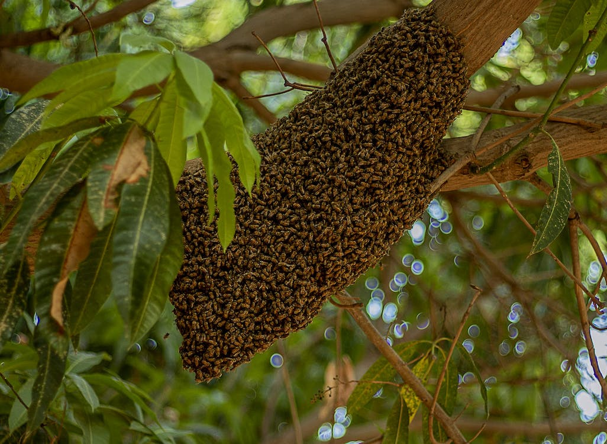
Looking at the green leaf at (139, 234), how wide is it?
A) 2.7 cm
B) 5.3 cm
C) 3.8 cm
D) 1.9 cm
B
I want to know how far the green leaf at (139, 234) is from the camera.
A) 189.7 cm
B) 63.0 cm
C) 109.3 cm
C
